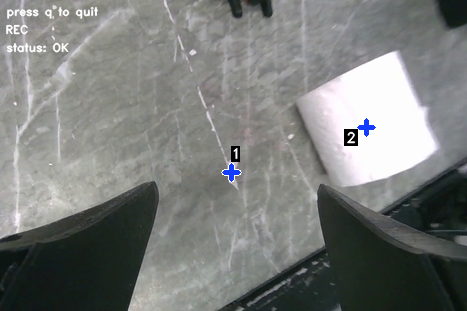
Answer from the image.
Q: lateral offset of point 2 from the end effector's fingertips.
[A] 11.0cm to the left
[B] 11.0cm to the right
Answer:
B
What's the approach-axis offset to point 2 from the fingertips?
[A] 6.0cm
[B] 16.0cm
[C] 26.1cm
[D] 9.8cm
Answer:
D
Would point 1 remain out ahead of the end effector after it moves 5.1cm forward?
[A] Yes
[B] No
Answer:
A
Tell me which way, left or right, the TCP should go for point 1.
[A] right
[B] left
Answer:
B
